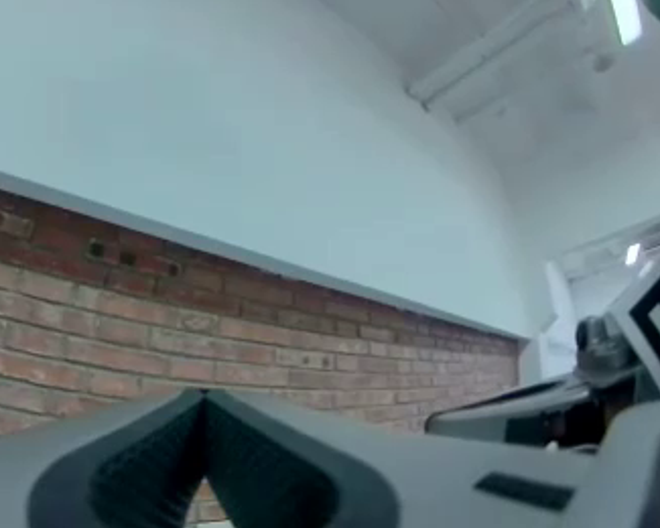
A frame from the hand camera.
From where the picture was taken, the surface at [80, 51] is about 0.436 metres away.
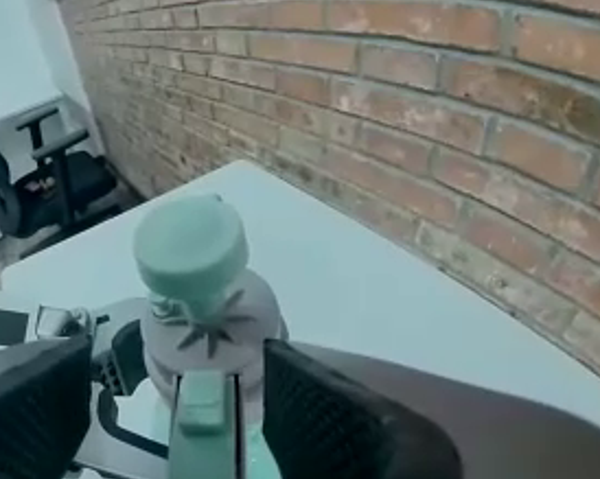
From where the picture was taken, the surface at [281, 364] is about 0.095 metres away.
